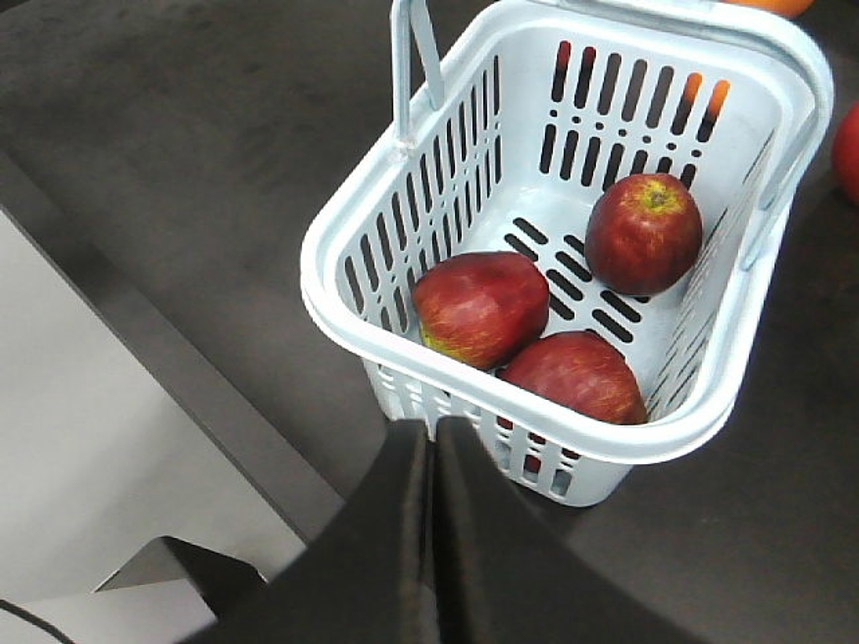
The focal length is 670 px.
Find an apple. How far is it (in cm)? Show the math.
Location: (646, 228)
Edges: (599, 278), (686, 190)
Apparent size = sqrt((686 - 599)^2 + (278 - 190)^2) = 124 px
True size ≈ 7.4 cm
Depth = focal length * true size / apparent size = 670 * 7.4 / 124 = 40.0 cm
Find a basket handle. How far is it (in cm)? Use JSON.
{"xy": [400, 46], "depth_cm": 30.0}
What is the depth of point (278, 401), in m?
0.437
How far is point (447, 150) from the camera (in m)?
0.393
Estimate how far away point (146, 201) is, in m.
0.551
